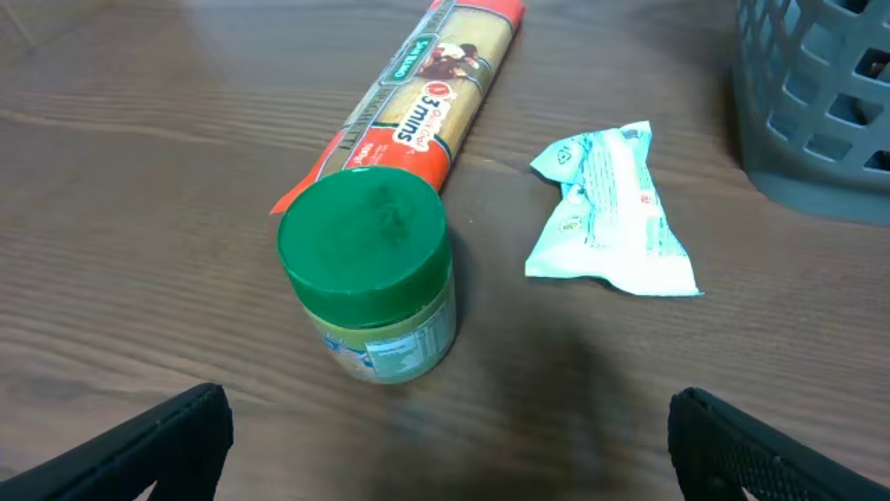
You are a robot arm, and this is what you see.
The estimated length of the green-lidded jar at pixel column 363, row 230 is 9.5 centimeters.
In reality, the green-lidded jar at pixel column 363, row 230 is 5.9 centimeters wide.
